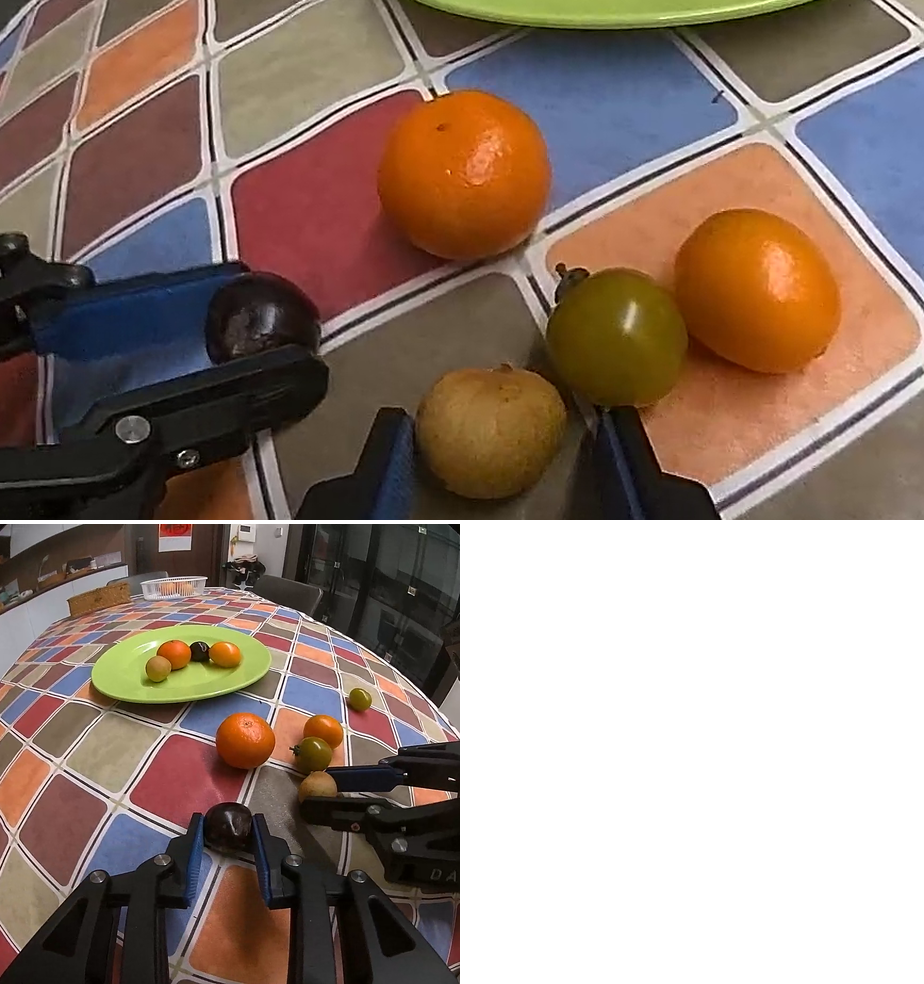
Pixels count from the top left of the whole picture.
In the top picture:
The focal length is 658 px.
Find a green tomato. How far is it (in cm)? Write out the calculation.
Position in the image: (615, 335)
Edge pixels: (545, 332), (688, 342)
Span in pixels = sqrt((688 - 545)^2 + (342 - 332)^2) = 143 px
True span ≈ 2.7 cm
Distance from the camera = focal length * true span / span in pixels = 658 * 2.7 / 143 = 12.4 cm
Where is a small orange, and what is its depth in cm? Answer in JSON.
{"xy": [756, 289], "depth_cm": 11.4}
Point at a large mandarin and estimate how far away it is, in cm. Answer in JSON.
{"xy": [464, 172], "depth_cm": 13.6}
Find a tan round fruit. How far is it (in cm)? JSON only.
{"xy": [490, 432], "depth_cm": 11.1}
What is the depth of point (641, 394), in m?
0.117
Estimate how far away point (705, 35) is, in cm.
18.9
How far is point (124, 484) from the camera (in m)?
0.095
